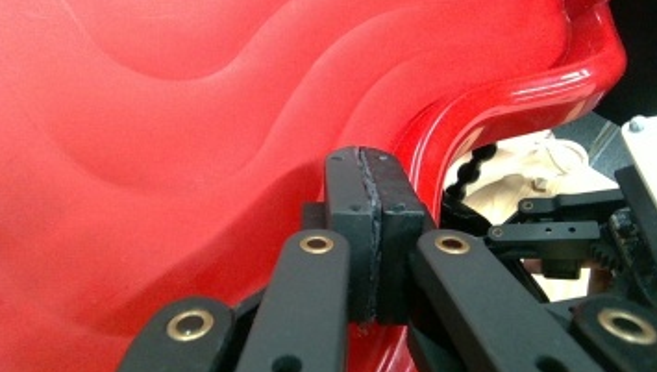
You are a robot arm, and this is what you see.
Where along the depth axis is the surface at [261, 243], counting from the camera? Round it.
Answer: 4in.
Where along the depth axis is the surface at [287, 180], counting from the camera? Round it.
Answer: 4in.
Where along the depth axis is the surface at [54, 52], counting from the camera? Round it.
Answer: 4in.
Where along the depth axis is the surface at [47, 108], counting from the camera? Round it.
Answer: 3in.
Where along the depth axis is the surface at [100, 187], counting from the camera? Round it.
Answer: 4in.
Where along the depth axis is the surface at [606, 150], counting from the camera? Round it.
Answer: 57in.
